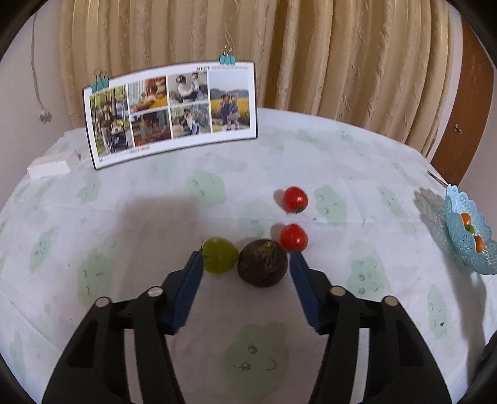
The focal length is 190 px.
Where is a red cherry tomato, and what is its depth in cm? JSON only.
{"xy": [295, 201], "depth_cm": 19.5}
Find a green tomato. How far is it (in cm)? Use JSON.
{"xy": [220, 254], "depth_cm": 14.2}
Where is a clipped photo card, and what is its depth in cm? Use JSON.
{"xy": [157, 110], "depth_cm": 24.8}
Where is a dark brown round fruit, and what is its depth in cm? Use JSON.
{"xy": [263, 261], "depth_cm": 13.9}
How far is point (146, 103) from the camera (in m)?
0.236
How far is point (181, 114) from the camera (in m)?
0.266
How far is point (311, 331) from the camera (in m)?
0.118
